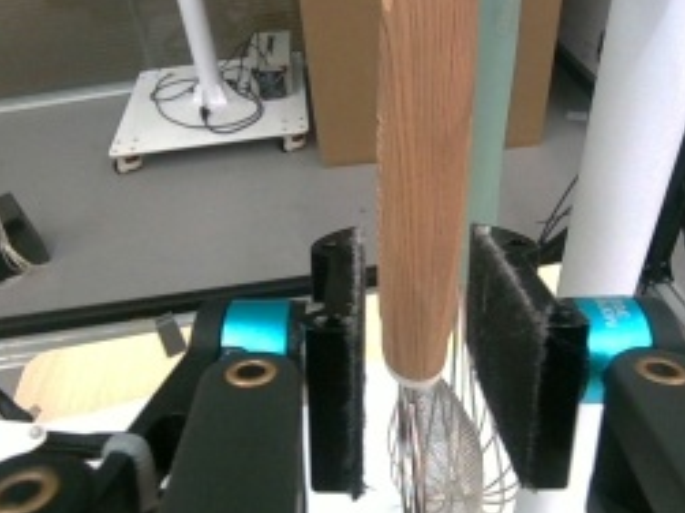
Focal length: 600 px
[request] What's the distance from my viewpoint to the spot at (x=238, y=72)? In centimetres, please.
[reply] 224.9
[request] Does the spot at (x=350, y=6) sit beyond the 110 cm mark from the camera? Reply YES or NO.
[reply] YES
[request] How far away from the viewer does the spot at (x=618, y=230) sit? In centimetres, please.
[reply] 13.2
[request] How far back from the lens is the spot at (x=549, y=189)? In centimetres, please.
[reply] 175.5
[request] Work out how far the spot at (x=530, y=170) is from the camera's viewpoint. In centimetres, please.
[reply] 183.5
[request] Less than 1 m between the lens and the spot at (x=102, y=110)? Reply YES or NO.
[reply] NO
